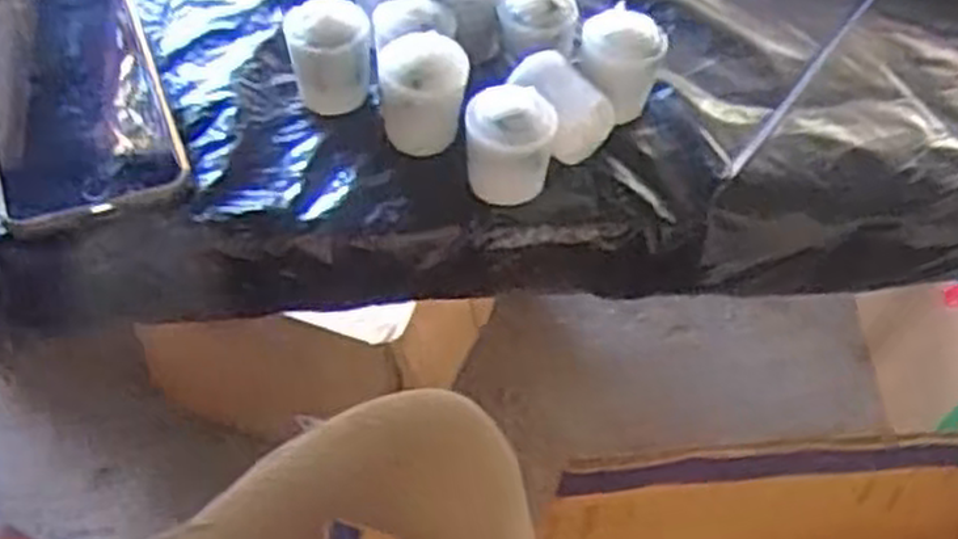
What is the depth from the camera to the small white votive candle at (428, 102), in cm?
45.5
